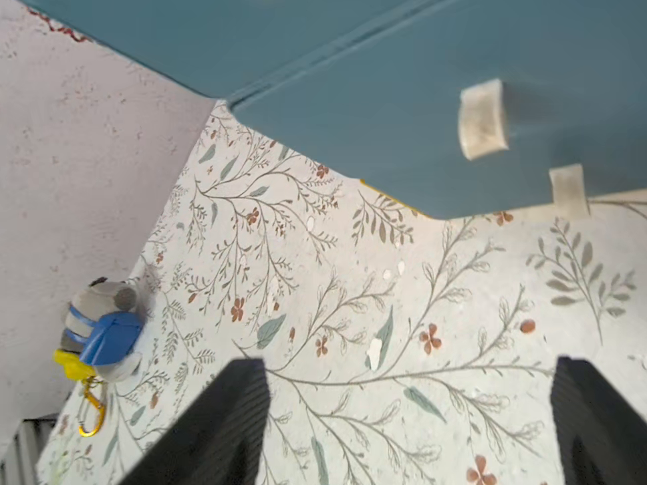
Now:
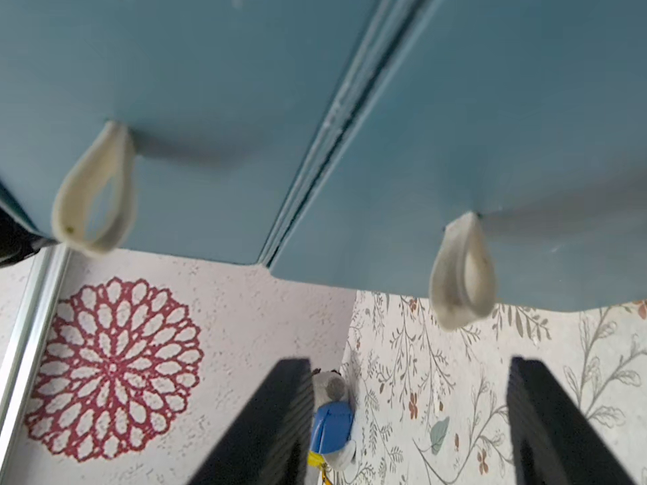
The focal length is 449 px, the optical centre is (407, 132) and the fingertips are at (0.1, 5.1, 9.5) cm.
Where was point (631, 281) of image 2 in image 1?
[520, 187]
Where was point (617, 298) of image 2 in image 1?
[488, 208]
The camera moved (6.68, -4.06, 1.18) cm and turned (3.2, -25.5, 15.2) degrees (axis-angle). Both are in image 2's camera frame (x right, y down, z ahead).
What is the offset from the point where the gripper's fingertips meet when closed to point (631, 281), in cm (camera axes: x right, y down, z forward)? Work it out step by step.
Match in image 1: (520, 187)
Lens distortion: small
With the camera's turn undone = (520, 187) rotated by (-3.2, 25.5, -15.2) degrees = (797, 159)
Parallax in x = 797 - 631 = 166 px
Pixels from centre = 797 - 407 = 390 px
Depth = (focal length · move right - pixels from centre · move ahead) / parallax = (449 · 6.68 - 390 · 1.18) / 166 = (2999.32 - 460.2) / 166 = 2539.12 / 166 = 15.3 cm
Right of the camera ≈ 7.6 cm
Down from the camera ≈ 4.8 cm
Offset = (right, down, depth) - fingertips = (7.6, 4.8, 15.3) - (0.1, 5.1, 9.5) = (7.5, -0.3, 5.8) cm
Would closing now pinch that exact spot? no
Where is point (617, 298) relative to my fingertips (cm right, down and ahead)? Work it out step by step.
Match in image 1: (488, 208)
Lens distortion: small
With the camera's turn undone = (488, 208) rotated by (-3.2, 25.5, -15.2) degrees = (757, 194)
Parallax in x = 757 - 617 = 140 px
Pixels from centre = 757 - 407 = 350 px
Depth = (focal length · move right - pixels from centre · move ahead) / parallax = (449 · 6.68 - 350 · 1.18) / 140 = (2999.32 - 413) / 140 = 2586.32 / 140 = 18.5 cm
Right of the camera ≈ 8.6 cm
Down from the camera ≈ 6.4 cm
Offset = (right, down, depth) - fingertips = (8.6, 6.4, 18.5) - (0.1, 5.1, 9.5) = (8.5, 1.3, 9.0) cm
Would closing now pinch that exact spot? no
